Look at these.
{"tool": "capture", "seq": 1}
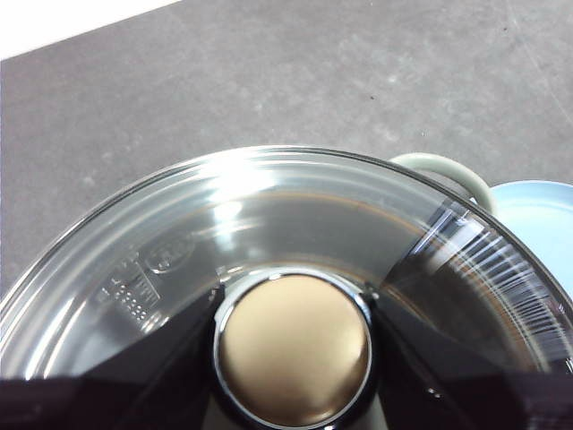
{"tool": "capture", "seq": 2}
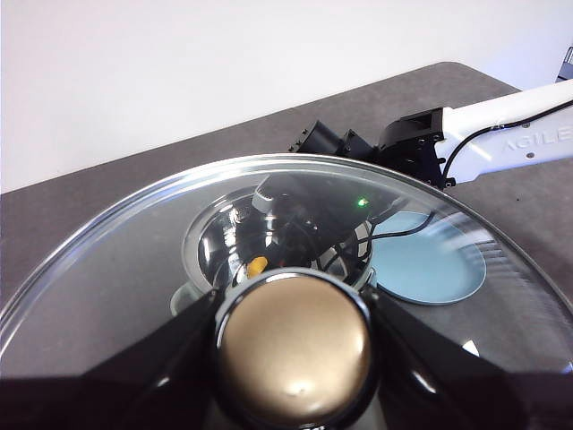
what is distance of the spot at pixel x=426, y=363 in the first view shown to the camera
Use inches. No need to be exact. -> Its depth is about 3 in.
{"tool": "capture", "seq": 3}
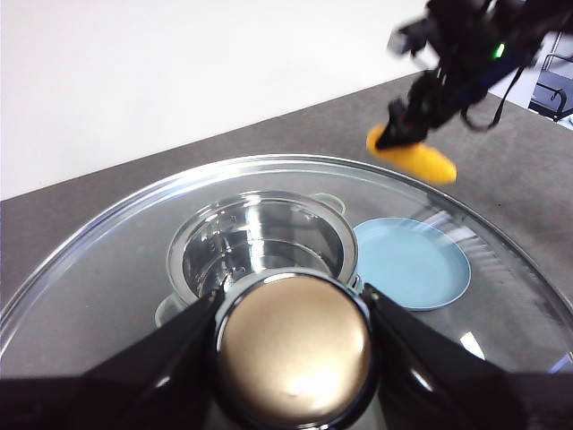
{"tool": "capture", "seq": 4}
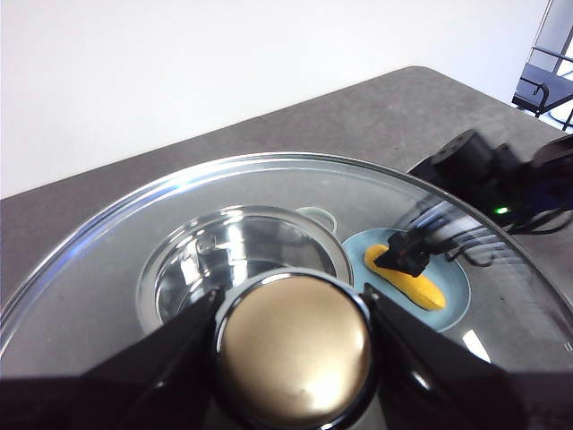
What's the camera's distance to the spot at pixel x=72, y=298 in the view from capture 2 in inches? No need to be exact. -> The spot at pixel x=72, y=298 in the view from capture 2 sits about 7 in away.
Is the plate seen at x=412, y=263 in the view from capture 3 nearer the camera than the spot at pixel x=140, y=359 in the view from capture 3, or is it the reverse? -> It's the spot at pixel x=140, y=359 in the view from capture 3.
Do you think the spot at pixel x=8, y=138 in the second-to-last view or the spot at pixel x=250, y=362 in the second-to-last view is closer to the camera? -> The spot at pixel x=250, y=362 in the second-to-last view is the nearer one.
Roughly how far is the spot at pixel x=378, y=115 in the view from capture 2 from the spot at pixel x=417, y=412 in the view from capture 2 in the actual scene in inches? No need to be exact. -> Somewhere around 38 in.
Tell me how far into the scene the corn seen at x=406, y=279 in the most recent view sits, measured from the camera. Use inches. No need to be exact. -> Somewhere near 23 in.
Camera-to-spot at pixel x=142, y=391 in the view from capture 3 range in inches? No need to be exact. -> I'd say 3 in.
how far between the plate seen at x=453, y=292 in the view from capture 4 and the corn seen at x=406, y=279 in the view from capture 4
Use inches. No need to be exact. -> About 3 in.
